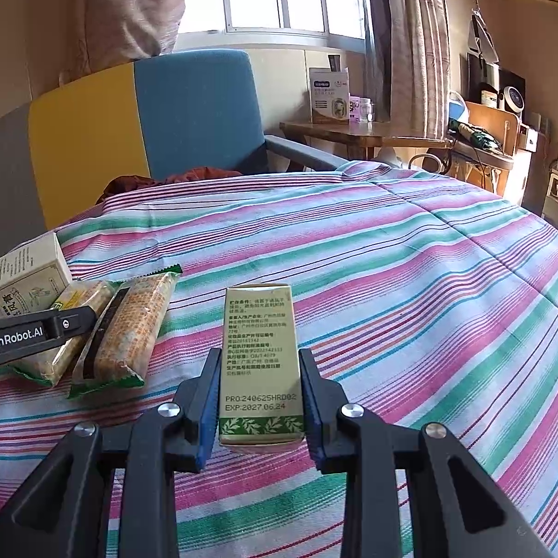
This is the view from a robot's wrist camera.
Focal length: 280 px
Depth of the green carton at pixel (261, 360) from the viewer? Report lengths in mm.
The green carton at pixel (261, 360) sits about 105 mm away.

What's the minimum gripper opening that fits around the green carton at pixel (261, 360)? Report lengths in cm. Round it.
3 cm wide.

